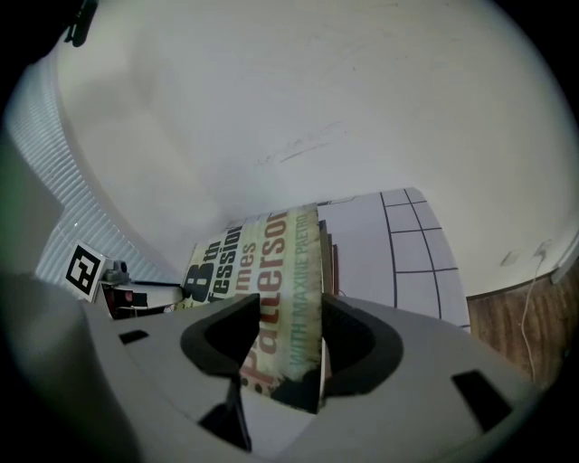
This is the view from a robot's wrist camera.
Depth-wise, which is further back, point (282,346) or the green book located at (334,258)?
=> the green book located at (334,258)
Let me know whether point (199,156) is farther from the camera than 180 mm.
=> yes
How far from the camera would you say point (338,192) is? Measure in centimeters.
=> around 29.3 cm
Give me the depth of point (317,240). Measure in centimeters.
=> around 10.9 cm
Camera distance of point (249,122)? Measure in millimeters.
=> around 242 mm
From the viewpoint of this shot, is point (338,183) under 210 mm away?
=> no
